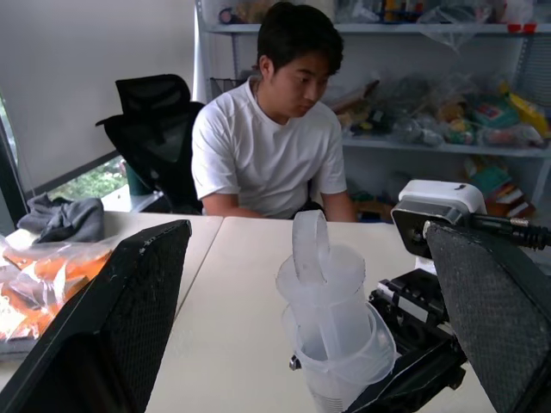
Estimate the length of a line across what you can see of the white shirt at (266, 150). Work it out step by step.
Physical span: about 47.9 cm
Endpoints: (193, 132), (343, 170)
Apparent span = sqrt((343 - 193)^2 + (170 - 132)^2) = 155 px
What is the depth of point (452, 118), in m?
1.553
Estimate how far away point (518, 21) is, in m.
1.226
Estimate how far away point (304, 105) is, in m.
0.852
